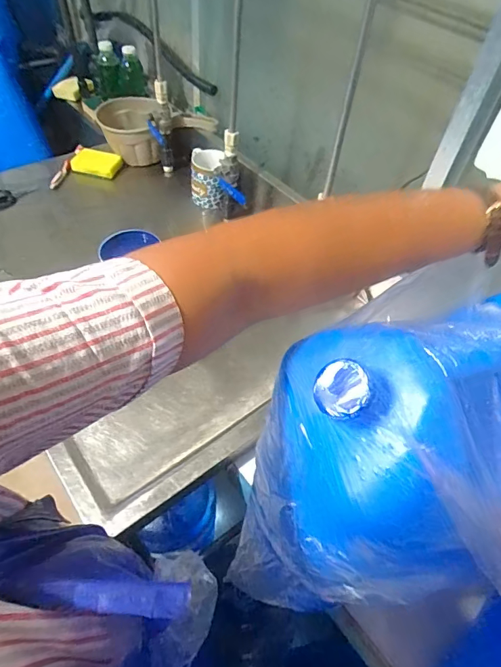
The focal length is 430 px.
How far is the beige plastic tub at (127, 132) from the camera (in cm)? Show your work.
Endpoints: (131, 96), (131, 167)
True span ≈ 17.5 cm
Span in the image = 167 - 96 = 71 px
Depth = focal length · true span / span in the image = 430 · 17.5 / 71 = 106.0 cm
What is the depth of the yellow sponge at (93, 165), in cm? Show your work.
Endpoints: (71, 158), (121, 168)
True span ≈ 12.5 cm
Span in the image = √((121 - 71)² + (168 - 158)²) = 51 px
Depth = focal length · true span / span in the image = 430 · 12.5 / 51 = 105.4 cm
